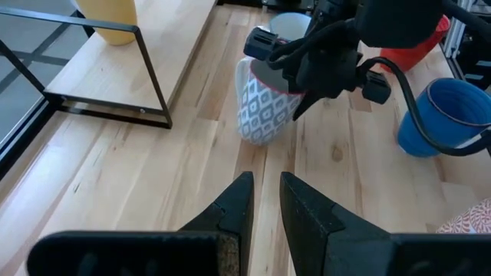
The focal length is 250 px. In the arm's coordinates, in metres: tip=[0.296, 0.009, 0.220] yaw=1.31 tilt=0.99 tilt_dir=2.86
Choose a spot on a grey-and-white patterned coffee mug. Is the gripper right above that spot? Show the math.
Grey-and-white patterned coffee mug: pixel (261, 111)
Going straight down, the gripper lands at: (251, 272)
Error right in the picture ≈ 0.011 m
Error up in the picture ≈ 0.175 m
Picture right, in the arm's axes = (cos(yaw), sin(yaw)) = (cos(1.31), sin(1.31)) = (0.258, 0.966)
Picture up, in the arm's axes = (-sin(yaw), cos(yaw)) = (-0.966, 0.258)
Move = error right × picture right + error up × picture up = 0.011 × (0.258, 0.966) + 0.175 × (-0.966, 0.258) = (-0.166, 0.056) m
Target = tip + move = (0.296, 0.009) + (-0.166, 0.056) = (0.130, 0.065) m
Length of the move = √((-0.166)² + 0.056²) = 0.175 m
Lined up (within 0.02 m)? 0.175 ≥ 0.02, so no
